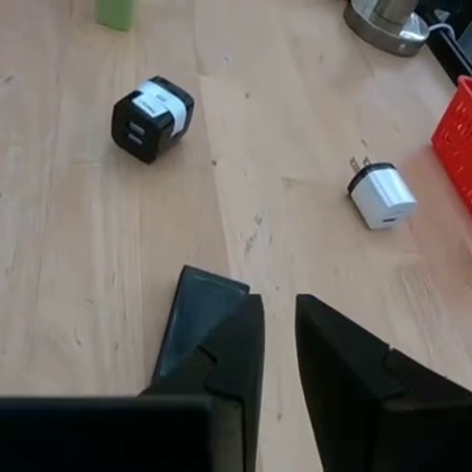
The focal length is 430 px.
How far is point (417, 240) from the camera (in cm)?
29.4
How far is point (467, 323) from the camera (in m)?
0.26
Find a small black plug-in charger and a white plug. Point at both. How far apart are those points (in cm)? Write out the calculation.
Small black plug-in charger: pixel (154, 112), depth: about 23.5 cm
White plug: pixel (379, 190), depth: about 27.0 cm
Offset in the image plane: about 14.2 cm
Depth offset = 27.0 - 23.5 = 3.5 cm
Total distance = sqrt(offset in the image plane^2 + depth offset^2) = sqrt(14.2^2 + 3.5^2) = 14.6 cm
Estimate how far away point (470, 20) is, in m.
0.55
